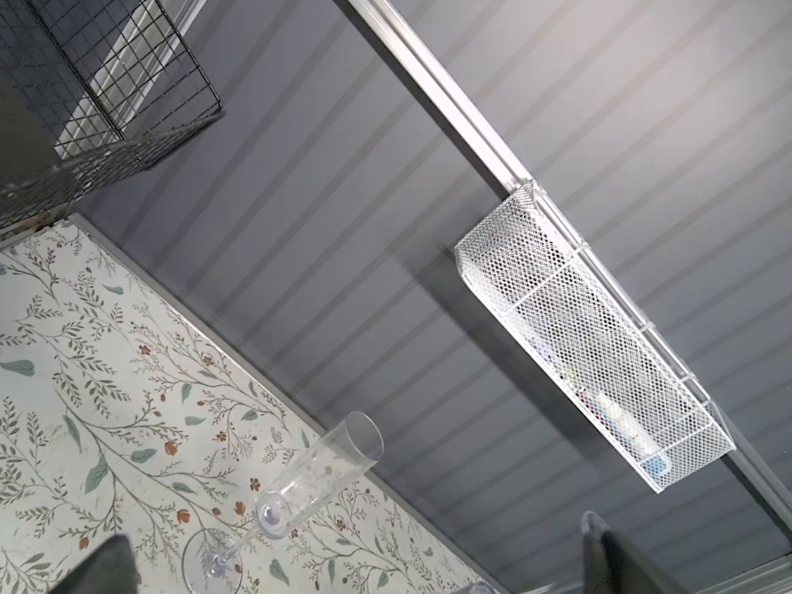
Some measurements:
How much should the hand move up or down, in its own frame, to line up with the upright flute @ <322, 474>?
22.7 cm down
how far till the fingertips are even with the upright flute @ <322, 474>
23.5 cm
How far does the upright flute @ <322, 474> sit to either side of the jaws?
3.1 cm left
